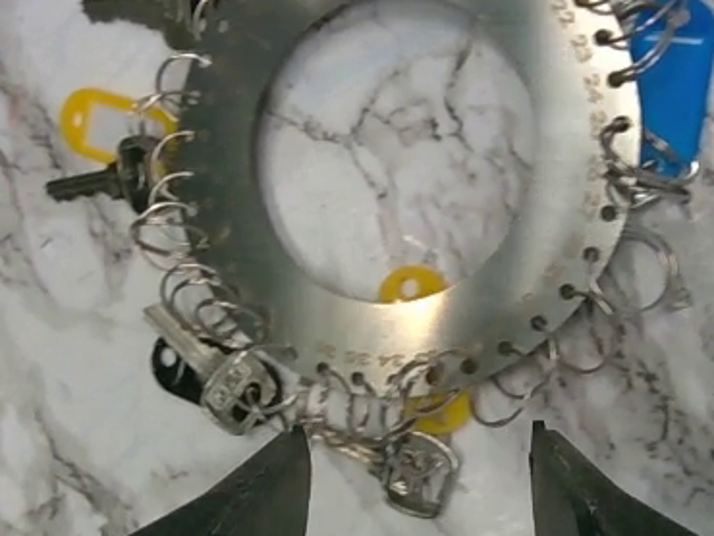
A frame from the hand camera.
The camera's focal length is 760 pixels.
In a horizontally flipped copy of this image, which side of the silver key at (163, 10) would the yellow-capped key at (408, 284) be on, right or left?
left

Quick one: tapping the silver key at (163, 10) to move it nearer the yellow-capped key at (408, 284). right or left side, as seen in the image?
left

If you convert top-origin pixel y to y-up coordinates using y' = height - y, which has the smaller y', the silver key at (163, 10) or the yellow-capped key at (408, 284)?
the yellow-capped key

